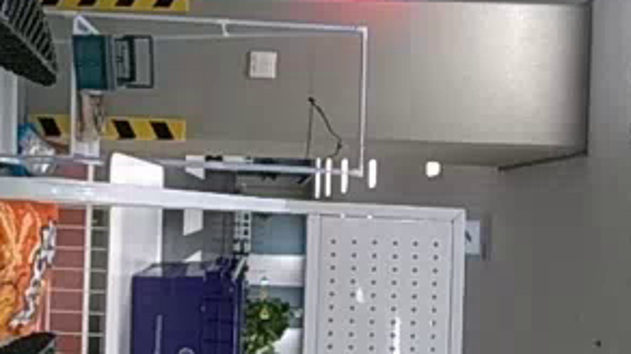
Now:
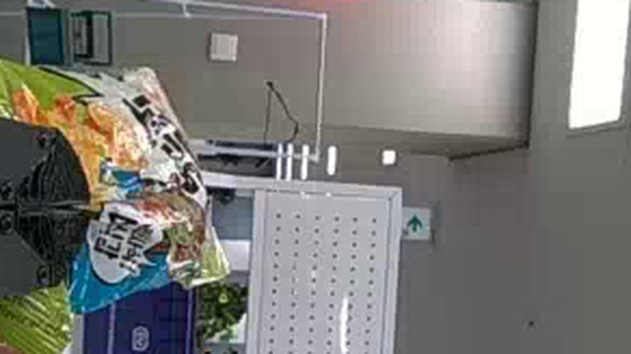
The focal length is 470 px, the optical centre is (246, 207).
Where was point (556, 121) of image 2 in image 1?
[618, 128]
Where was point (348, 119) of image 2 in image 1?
[391, 132]
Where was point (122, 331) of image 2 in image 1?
[167, 352]
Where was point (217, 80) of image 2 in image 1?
[255, 98]
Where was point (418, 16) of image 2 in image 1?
[463, 24]
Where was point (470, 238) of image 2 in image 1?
[524, 252]
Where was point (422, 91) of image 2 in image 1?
[469, 101]
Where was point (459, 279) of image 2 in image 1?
[514, 296]
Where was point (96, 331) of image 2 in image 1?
[142, 350]
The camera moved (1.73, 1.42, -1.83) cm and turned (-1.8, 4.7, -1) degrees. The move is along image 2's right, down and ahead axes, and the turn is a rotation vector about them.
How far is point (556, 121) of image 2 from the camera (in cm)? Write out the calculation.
In image 1: (618, 128)
Lens distortion: small
With the camera's turn undone = (618, 128) rotated by (1.8, -4.7, 1) degrees = (562, 124)
Shift in x = 562 - 556 = 6 px, too small to triangulate
Depth by eye ≈ 213.7 cm
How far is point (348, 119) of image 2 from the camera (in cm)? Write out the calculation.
In image 1: (391, 132)
Lens distortion: small
With the camera's turn undone = (391, 132) rotated by (1.8, -4.7, 1) degrees = (352, 121)
Shift in x = 352 - 348 = 4 px, too small to triangulate
Depth by eye ≈ 230.2 cm
